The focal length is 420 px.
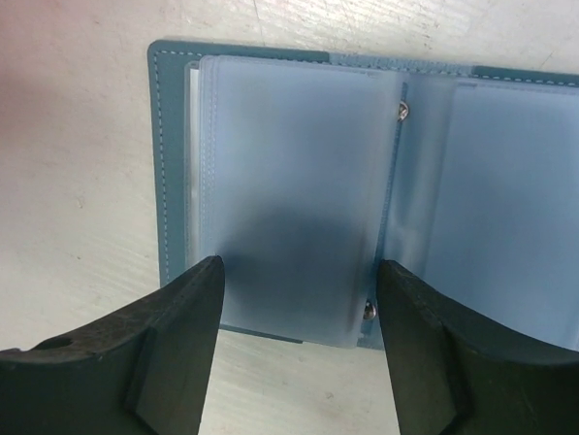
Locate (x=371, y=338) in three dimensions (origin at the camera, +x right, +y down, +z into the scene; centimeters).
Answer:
(3.1, 4.6, 15.9)

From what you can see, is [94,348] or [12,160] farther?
[12,160]

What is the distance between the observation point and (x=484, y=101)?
0.398ft

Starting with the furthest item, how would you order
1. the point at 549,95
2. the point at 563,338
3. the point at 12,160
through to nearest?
the point at 12,160, the point at 563,338, the point at 549,95

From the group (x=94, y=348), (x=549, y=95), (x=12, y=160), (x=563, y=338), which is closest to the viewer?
(x=94, y=348)

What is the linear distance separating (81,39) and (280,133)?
0.248ft

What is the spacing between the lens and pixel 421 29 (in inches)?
4.88

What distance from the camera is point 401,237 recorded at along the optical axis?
142mm

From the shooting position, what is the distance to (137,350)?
7.4 cm

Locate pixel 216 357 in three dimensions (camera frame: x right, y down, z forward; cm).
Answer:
(-3.0, 5.9, 17.9)

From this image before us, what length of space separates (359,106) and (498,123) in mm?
42

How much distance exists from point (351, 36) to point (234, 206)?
0.066m

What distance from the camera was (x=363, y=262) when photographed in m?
0.144

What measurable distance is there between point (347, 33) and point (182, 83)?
56mm

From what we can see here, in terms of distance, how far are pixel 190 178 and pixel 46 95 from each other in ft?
0.197

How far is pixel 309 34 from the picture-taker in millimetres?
130

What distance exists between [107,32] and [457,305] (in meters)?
0.136

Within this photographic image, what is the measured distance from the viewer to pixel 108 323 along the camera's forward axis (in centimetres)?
8.8

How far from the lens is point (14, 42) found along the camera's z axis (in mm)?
147

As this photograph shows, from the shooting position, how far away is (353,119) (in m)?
0.127

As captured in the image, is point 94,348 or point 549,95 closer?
point 94,348

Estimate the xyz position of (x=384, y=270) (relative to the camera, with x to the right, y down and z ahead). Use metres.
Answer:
(0.031, 0.017, 0.134)
